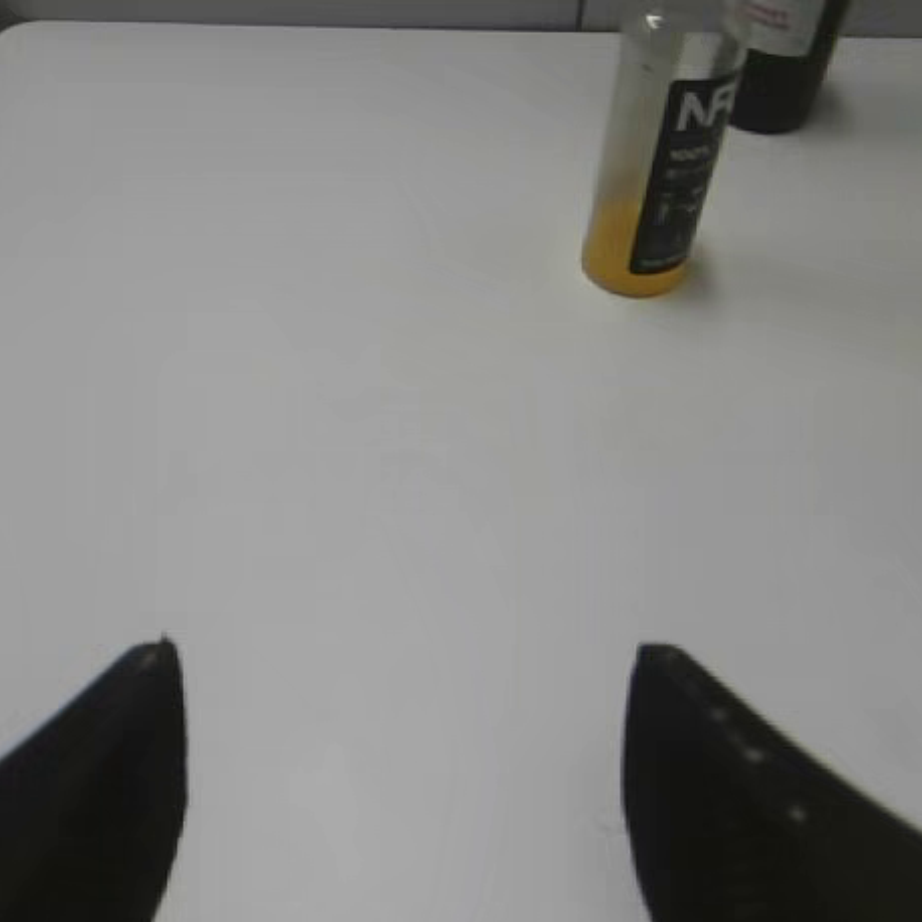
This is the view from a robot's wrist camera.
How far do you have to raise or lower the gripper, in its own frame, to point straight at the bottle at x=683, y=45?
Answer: 8.7 centimetres up
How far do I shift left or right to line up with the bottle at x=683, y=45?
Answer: 11.7 centimetres right
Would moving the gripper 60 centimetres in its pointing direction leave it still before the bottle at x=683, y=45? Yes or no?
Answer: No
